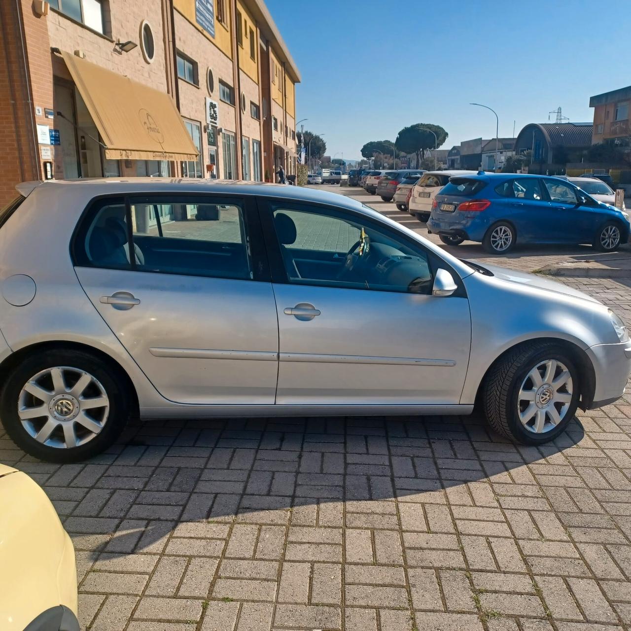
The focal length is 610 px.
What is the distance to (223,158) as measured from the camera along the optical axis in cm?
2589

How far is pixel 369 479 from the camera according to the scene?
3.53 metres

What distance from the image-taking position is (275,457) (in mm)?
3787

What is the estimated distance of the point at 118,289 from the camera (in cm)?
354

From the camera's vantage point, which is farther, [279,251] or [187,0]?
[187,0]

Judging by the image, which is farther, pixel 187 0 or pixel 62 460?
pixel 187 0

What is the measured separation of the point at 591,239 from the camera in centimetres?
1341

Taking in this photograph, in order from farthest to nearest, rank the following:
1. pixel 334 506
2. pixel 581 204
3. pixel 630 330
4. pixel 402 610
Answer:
pixel 581 204 > pixel 630 330 > pixel 334 506 > pixel 402 610

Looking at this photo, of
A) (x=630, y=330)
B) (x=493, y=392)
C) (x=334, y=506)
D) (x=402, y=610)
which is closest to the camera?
(x=402, y=610)

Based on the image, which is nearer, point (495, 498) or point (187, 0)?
point (495, 498)

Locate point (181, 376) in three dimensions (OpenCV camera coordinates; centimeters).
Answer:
(-80, 36, 364)

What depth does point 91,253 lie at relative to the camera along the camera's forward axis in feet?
11.8

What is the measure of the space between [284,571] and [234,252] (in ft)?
6.08

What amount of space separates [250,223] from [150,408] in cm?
128

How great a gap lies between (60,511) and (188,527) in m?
0.69

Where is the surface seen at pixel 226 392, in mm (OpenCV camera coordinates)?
(-543, 468, 3695)

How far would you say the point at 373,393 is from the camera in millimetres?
3768

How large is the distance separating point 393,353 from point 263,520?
1.24 meters

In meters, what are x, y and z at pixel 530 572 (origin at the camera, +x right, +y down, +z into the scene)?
(0.96, 1.16, 2.74)

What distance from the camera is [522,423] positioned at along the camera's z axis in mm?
3887

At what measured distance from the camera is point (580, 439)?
4133 mm

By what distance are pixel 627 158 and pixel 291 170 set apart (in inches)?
1185

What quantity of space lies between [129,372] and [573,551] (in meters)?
2.54
